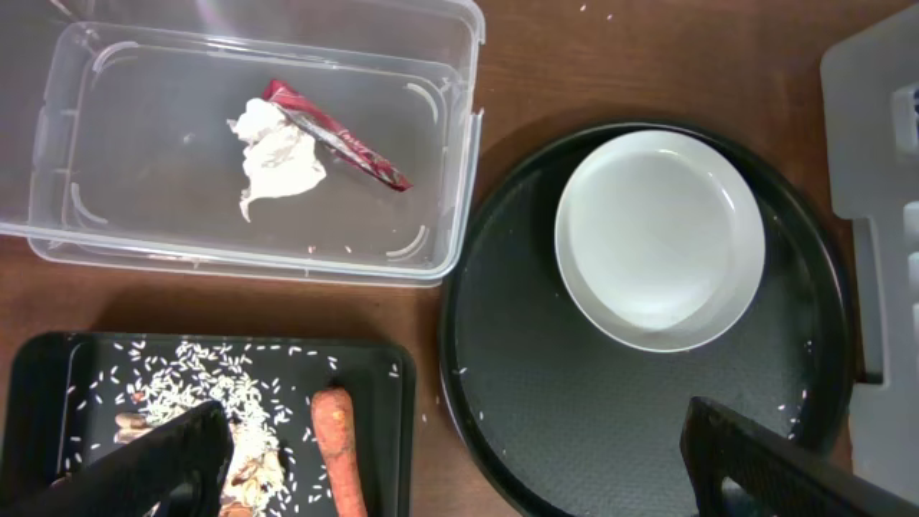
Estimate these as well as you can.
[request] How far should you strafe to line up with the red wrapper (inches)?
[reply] Left by 4.0in
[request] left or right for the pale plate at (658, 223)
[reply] Right
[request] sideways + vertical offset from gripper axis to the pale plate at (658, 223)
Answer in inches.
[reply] Right by 6.8in, down by 3.1in
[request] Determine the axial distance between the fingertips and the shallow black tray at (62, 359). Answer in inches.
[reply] 7.9in
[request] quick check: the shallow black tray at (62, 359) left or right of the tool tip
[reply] Left
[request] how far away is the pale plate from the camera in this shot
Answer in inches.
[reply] 16.1in
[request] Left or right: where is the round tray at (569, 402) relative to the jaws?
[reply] Right
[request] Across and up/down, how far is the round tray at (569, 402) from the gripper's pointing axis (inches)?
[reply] Right by 3.6in, down by 8.1in
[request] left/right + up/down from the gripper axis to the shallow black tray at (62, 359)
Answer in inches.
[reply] Left by 11.5in, down by 5.6in
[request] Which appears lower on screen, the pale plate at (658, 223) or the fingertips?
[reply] The fingertips
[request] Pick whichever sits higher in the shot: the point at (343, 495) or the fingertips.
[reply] The fingertips
